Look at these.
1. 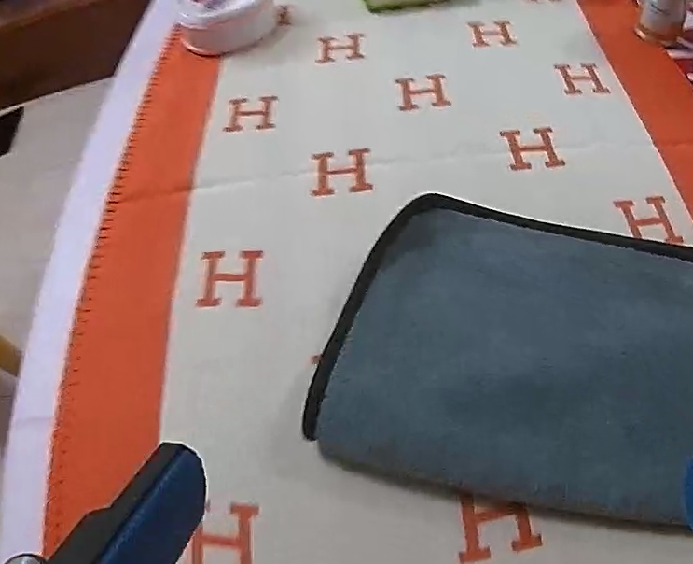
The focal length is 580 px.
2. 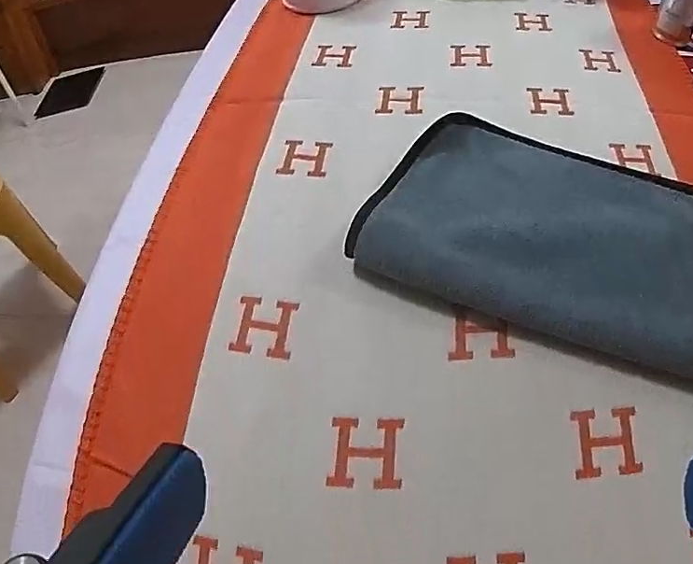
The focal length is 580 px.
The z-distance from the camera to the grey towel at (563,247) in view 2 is 15.5 inches.
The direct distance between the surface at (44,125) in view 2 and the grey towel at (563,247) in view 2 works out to 84.5 inches.
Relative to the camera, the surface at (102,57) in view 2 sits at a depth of 83.7 inches.
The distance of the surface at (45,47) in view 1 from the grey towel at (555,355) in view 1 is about 82.2 inches.
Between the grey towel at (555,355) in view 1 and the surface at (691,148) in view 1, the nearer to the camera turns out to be the grey towel at (555,355) in view 1.
